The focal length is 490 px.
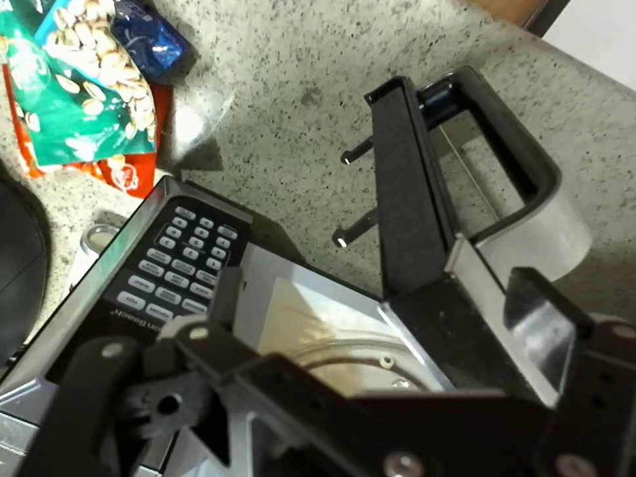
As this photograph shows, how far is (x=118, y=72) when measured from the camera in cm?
35.8

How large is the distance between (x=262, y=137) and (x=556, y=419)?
384mm

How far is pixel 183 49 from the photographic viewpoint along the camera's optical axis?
1.266 ft

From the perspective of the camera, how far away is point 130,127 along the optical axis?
1.250ft

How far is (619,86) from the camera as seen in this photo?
400 millimetres

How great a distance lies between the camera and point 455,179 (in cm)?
44.5

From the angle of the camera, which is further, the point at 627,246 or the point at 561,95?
the point at 627,246

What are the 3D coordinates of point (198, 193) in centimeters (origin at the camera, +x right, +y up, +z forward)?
(-10.7, 4.1, 42.8)

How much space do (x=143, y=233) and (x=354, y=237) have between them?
199 mm

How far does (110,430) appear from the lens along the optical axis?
83 millimetres

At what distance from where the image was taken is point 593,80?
39.6 cm

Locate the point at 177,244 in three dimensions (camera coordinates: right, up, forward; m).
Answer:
(-0.106, -0.004, 0.360)

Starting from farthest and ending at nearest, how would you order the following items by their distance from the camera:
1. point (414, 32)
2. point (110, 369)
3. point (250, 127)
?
point (250, 127) → point (414, 32) → point (110, 369)

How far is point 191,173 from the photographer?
1.507ft

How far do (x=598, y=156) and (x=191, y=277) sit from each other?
35.1cm

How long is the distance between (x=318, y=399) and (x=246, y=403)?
0.045 feet

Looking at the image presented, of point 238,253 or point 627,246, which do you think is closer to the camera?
point 238,253

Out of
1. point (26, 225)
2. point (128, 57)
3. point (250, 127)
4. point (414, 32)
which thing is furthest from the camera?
point (26, 225)

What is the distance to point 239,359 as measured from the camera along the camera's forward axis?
10.3cm

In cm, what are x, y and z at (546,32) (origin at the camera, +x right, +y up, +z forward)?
(48.9, 44.5, 108.3)

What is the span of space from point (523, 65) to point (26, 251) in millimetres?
480

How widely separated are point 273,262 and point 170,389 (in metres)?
0.35
